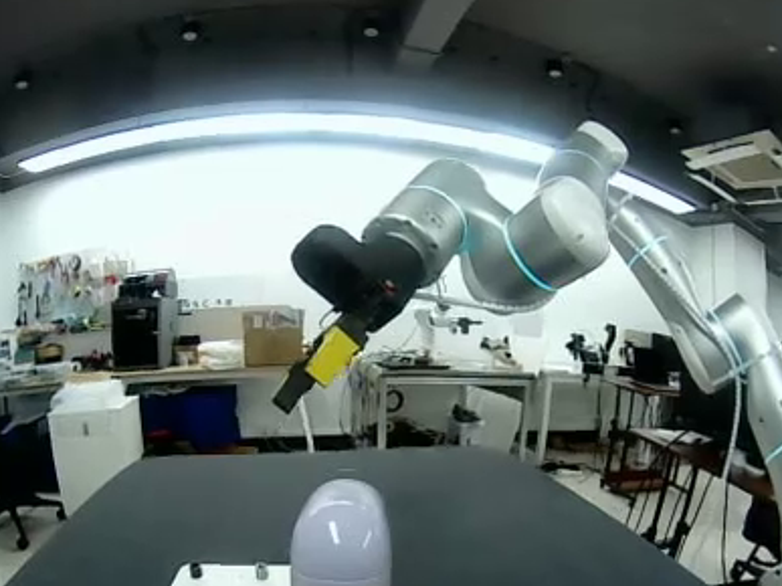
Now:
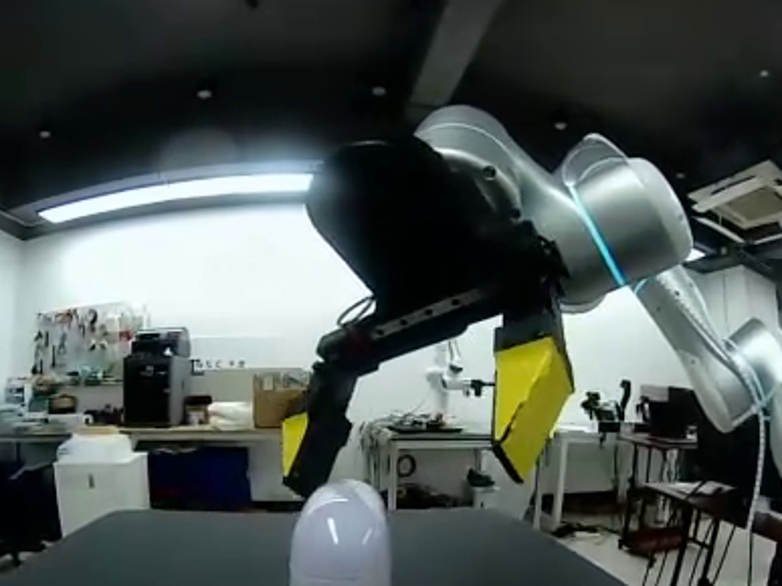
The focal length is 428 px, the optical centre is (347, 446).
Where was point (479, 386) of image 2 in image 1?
[466, 324]
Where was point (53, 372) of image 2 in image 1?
[38, 322]
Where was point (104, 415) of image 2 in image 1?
[91, 361]
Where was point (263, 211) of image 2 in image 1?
[248, 149]
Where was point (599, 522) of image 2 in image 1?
[581, 460]
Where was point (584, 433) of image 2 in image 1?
[569, 373]
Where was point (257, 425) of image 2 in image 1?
[247, 363]
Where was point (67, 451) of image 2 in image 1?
[60, 401]
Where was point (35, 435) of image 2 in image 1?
[24, 387]
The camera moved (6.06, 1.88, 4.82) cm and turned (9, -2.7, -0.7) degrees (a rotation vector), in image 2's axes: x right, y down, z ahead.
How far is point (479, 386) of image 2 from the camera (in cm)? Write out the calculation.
Same point in image 1: (466, 324)
Lens distortion: too large to triangulate
Estimated depth ≈ 260.8 cm
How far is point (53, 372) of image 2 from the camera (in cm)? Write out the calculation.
Same point in image 1: (38, 322)
Lens distortion: too large to triangulate
Estimated depth ≈ 293.4 cm
